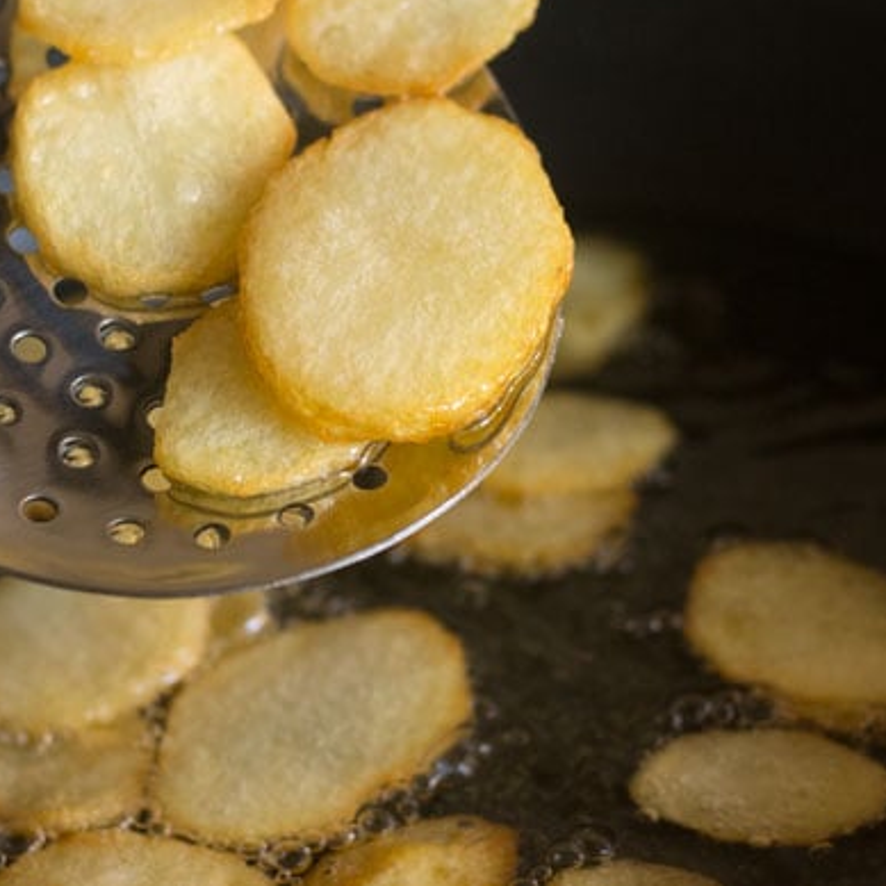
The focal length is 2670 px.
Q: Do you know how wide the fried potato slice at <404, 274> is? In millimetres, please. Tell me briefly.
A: 46 mm, roughly.
